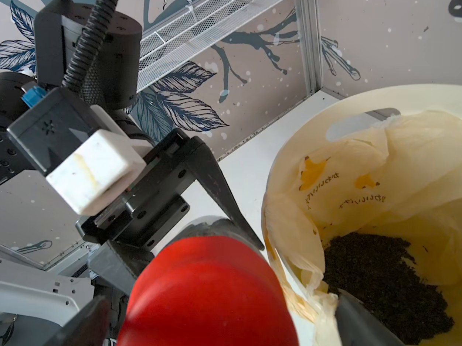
How far apart are the fingertips and the red lid? Use centimeters. Round it. Tell me briefly. -> 2cm from the fingertips.
